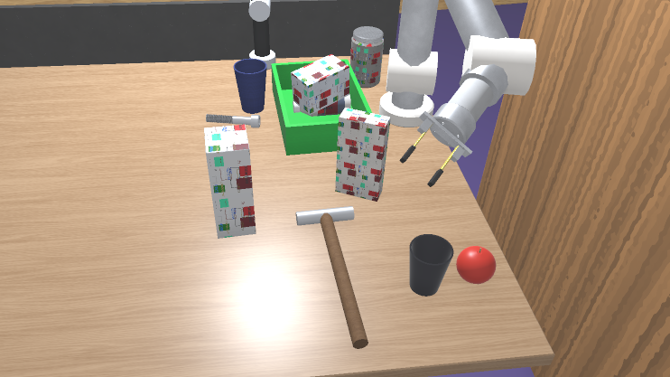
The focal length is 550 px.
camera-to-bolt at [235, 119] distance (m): 1.31
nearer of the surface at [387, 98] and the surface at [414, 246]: surface at [414, 246]
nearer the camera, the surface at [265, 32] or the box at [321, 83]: box at [321, 83]
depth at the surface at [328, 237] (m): 1.01
